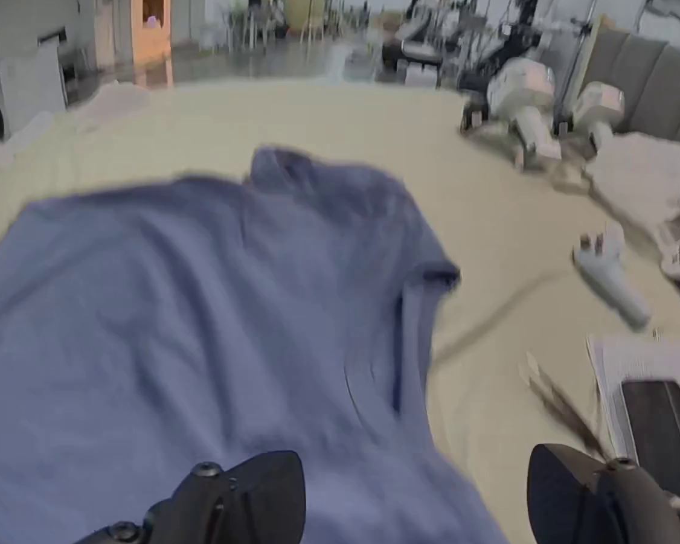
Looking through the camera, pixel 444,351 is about 25.7 cm away.
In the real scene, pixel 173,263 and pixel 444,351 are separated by 27.8 cm, point to point.
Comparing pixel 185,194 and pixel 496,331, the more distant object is pixel 185,194.
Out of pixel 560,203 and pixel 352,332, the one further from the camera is pixel 560,203.
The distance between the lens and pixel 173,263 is 33.7 cm.
